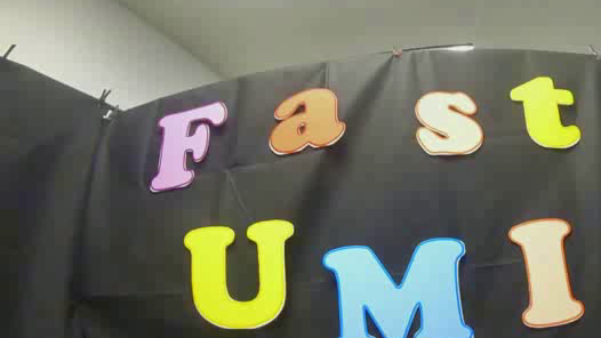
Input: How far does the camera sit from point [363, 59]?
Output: 117.3 cm.
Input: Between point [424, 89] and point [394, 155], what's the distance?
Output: I'd say 28.0 cm.
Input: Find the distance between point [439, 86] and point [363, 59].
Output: It comes to 27.5 cm.
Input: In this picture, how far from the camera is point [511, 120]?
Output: Roughly 90.5 cm from the viewpoint.
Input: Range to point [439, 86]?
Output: About 104.2 cm from the camera.
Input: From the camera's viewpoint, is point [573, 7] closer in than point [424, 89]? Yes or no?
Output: no
